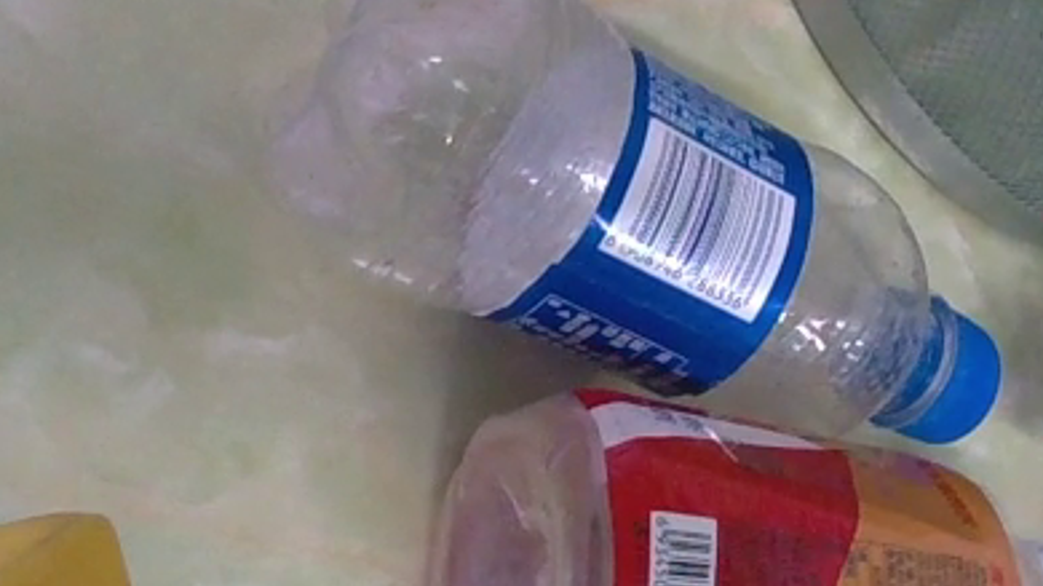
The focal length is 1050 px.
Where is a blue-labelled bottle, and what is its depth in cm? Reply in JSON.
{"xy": [517, 167], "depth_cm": 16.6}
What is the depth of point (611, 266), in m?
0.172
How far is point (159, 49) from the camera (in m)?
0.194
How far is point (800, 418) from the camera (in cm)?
19.7
